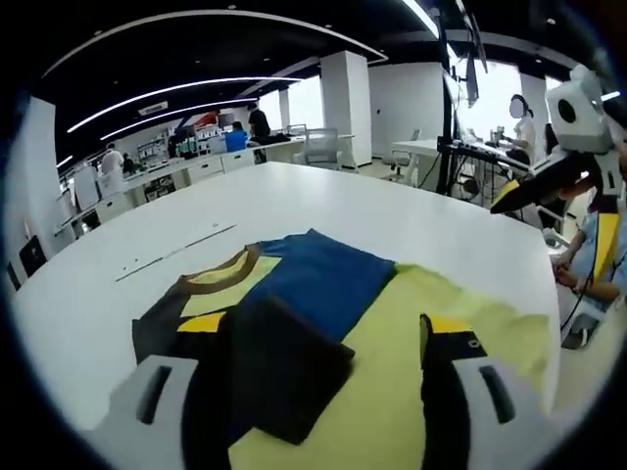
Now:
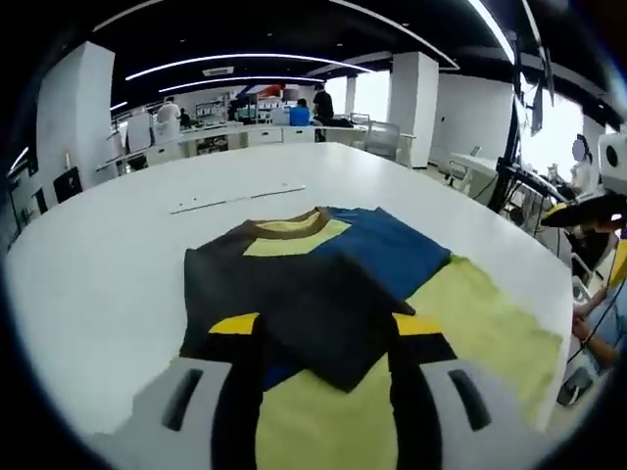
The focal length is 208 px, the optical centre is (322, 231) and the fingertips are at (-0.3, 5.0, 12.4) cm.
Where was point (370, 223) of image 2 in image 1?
[302, 251]
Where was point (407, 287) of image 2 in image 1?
[345, 319]
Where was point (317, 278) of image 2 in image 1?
[246, 332]
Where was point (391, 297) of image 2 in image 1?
[328, 337]
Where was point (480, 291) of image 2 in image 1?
[439, 296]
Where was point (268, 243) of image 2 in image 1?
[201, 299]
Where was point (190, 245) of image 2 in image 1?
[135, 315]
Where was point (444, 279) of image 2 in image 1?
[393, 294]
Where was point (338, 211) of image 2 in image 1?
[268, 244]
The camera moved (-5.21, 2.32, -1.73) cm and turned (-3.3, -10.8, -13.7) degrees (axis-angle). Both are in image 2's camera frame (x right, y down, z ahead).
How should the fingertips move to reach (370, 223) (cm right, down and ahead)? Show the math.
Match in image 1: (302, 251)
Lens distortion: small
Corrected for the turn = (302, 251) rotated by (3.3, 10.8, 13.7) degrees = (338, 238)
Shift in x = 338 - 370 = -32 px
Pixels from centre = 338 - 322 = 16 px
Depth = (focal length * move right - pixels from centre * move ahead) / shift = (208 * (-5.21) - 16 * (-1.73)) / (-32) = (-1083.68 - (-27.68)) / (-32) = -1056 / (-32) = 33.0 cm
Right of the camera ≈ 7.8 cm
Down from the camera ≈ -1.2 cm
From the fingertips = (right, down, depth) - fingertips = (7.8, -1.2, 33.0) - (-0.3, 5.0, 12.4) = (8.1, -6.2, 20.6) cm
Would closing now pinch that exact spot? no
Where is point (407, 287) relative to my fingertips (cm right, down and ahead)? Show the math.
Match in image 1: (345, 319)
Lens distortion: too large to triangulate
Depth ≈ 20.8 cm
Right of the camera ≈ 9.2 cm
Down from the camera ≈ 6.1 cm
From the fingertips = (right, down, depth) - fingertips = (9.2, 6.1, 20.8) - (-0.3, 5.0, 12.4) = (9.5, 1.1, 8.4) cm
Would closing now pinch that exact spot? no
